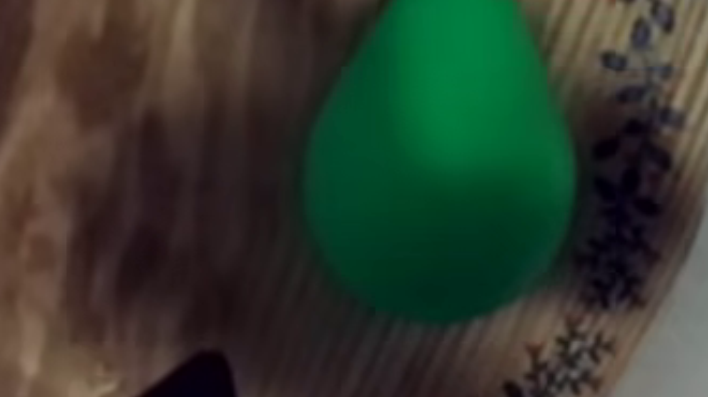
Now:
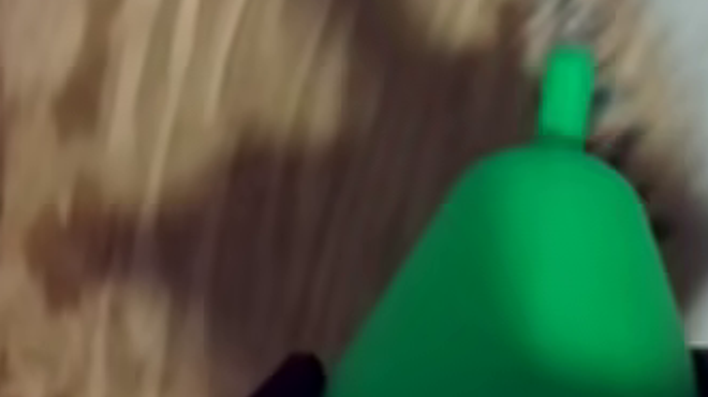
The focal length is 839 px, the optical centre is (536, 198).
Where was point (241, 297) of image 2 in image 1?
[278, 86]
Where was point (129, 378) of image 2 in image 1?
[165, 189]
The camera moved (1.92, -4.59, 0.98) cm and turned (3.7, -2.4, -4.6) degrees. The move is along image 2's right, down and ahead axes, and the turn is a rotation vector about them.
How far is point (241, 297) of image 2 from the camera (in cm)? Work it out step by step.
Match in image 1: (278, 86)
Lens distortion: too large to triangulate
Depth by eye ≈ 20.5 cm
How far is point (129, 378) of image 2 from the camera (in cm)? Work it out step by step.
Match in image 1: (165, 189)
Lens distortion: too large to triangulate
Depth by eye ≈ 20.9 cm
